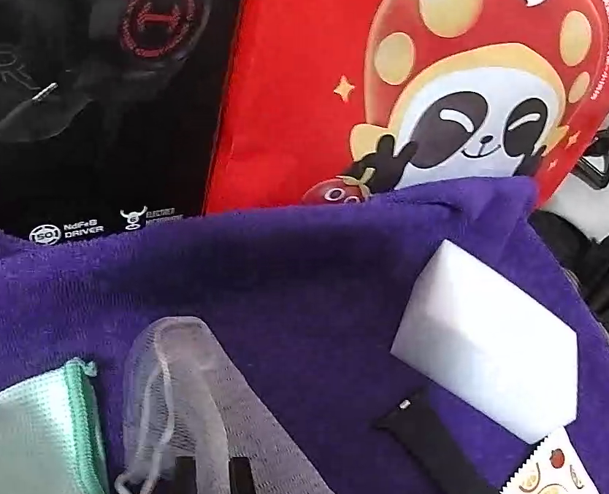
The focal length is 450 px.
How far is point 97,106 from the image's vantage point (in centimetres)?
12.1

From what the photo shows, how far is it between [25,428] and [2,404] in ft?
0.038

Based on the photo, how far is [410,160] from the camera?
0.183 metres

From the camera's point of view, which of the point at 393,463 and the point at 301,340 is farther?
the point at 301,340

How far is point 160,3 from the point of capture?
0.108 m

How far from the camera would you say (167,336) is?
0.441 feet

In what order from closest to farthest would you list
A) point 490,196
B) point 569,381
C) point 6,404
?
point 6,404
point 569,381
point 490,196

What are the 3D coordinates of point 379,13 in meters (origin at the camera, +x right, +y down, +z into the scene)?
(0.028, -0.078, 0.133)

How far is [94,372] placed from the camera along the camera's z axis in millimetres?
121

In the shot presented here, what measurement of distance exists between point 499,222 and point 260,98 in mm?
131

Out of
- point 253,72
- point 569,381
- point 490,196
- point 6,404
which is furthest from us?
point 490,196

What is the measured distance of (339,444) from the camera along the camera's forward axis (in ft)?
0.459

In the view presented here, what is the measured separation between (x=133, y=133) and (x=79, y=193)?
2.8cm

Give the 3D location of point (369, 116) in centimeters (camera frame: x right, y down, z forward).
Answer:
(2.5, -4.9, 16.1)

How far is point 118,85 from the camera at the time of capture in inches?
4.74

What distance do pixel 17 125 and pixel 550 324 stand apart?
0.214 meters

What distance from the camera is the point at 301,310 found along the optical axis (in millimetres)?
169

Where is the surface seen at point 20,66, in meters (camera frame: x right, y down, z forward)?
(-0.072, -0.055, 0.099)

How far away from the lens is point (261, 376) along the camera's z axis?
14.7cm

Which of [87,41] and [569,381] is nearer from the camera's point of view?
[87,41]

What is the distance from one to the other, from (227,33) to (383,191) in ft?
0.307

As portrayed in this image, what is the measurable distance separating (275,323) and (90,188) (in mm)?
82
